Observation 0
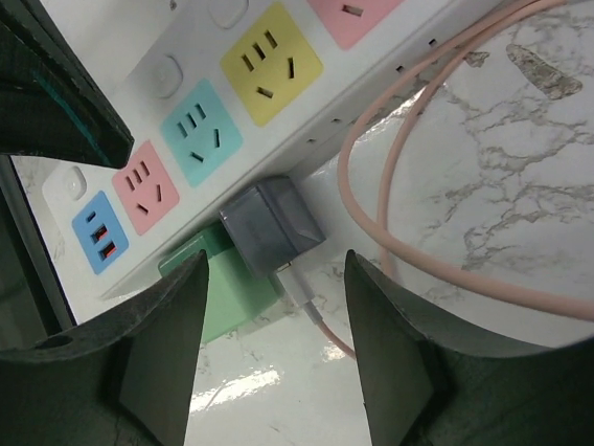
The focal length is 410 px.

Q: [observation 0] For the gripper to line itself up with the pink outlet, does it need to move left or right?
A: Left.
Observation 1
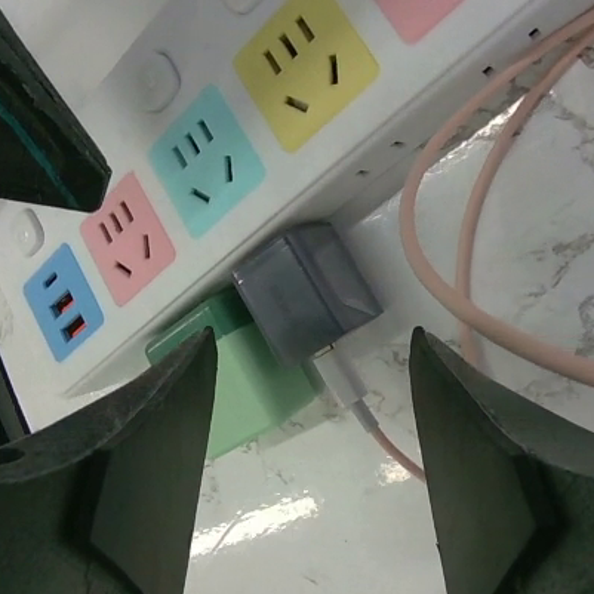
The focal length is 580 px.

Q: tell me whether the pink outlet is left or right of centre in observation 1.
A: Left.
